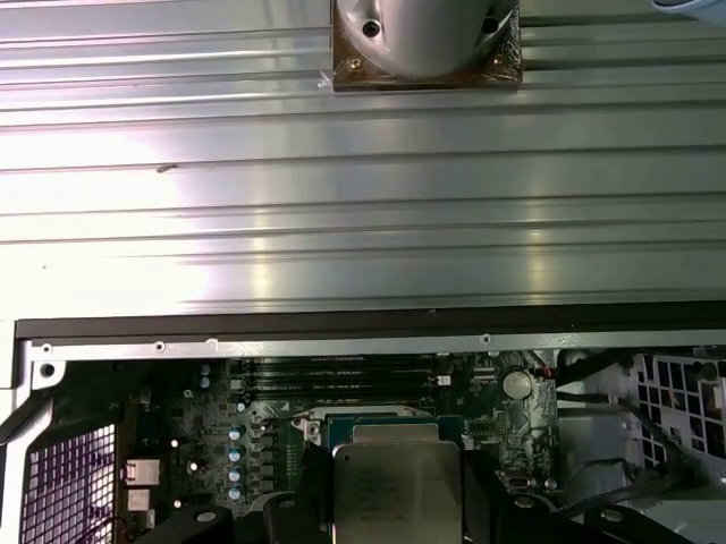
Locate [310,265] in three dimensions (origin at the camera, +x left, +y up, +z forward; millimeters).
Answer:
(43, 10, 367)

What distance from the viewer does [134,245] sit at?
0.372 meters

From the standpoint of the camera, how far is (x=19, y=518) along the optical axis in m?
0.208

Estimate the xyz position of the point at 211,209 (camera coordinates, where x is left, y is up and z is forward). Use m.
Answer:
(0.126, 0.058, 0.374)

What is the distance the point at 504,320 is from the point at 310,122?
265mm

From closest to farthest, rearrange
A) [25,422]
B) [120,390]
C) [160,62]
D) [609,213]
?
[25,422]
[120,390]
[609,213]
[160,62]

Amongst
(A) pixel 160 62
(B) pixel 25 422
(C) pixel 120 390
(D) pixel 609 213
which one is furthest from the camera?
(A) pixel 160 62

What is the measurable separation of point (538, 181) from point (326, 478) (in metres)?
0.317

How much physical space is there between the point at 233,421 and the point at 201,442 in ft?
0.093

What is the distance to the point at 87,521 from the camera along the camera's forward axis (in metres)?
0.266

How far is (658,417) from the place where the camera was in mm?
306

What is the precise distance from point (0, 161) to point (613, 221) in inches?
20.51

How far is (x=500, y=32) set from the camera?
365 mm

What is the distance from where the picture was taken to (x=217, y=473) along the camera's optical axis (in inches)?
12.86

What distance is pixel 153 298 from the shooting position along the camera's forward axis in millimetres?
368

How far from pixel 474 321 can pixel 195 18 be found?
0.377 meters

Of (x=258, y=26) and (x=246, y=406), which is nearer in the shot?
(x=246, y=406)

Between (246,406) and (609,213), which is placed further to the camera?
(609,213)

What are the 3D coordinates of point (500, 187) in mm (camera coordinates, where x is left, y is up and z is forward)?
(-114, 75, 369)

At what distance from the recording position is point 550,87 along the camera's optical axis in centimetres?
37.7

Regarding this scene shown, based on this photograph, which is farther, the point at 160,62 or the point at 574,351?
the point at 160,62

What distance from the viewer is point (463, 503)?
0.135 meters

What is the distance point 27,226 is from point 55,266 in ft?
0.144
